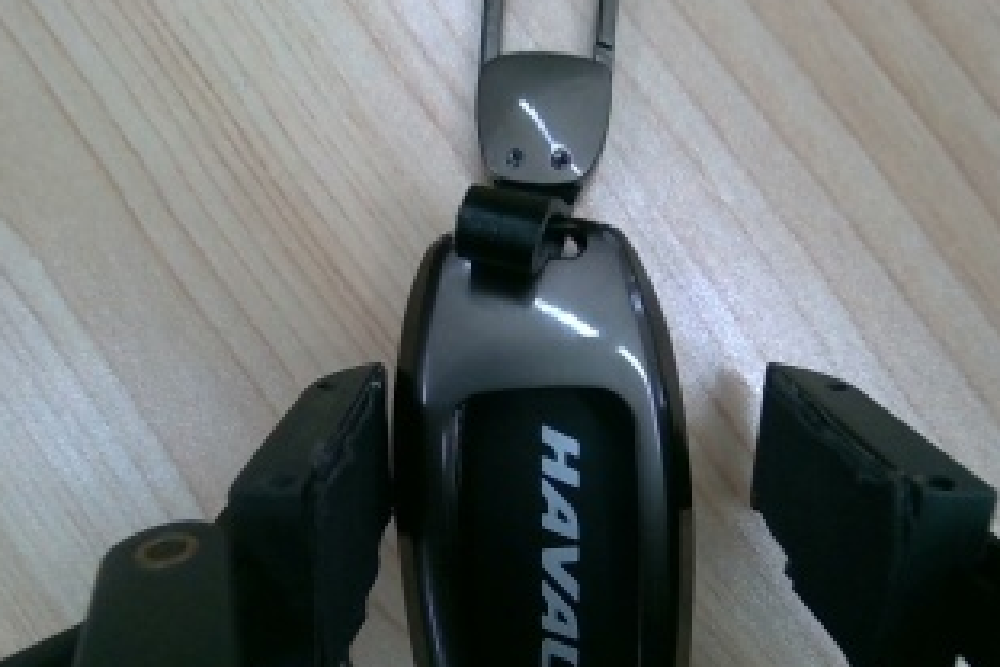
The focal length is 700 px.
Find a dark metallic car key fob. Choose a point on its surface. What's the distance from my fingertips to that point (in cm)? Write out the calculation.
Where the fingertips would meet: pixel (570, 415), depth ≈ 11.2 cm
Dark metallic car key fob: pixel (543, 463), depth ≈ 8.2 cm
Forward = object depth - fingertip depth = 8.2 - 11.2 = -3.0 cm
Right of the fingertips ≈ -0.6 cm
Down from the fingertips ≈ 0.4 cm
Total distance = √(forward² + right² + down²) = √((-3.0)² + (-0.6)² + 0.4²) = 3.1 cm
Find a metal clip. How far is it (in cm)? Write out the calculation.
Pixel: (543, 88)
Edges: (478, 88), (609, 97)
Span in the image = √((609 - 478)² + (97 - 88)²) = 131 px
Actual span ≈ 2.0 cm
Depth = focal length · actual span / span in the image = 700 · 2.0 / 131 = 10.7 cm
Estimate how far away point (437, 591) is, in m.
0.083
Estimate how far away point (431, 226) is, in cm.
11.4
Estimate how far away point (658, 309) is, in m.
0.083
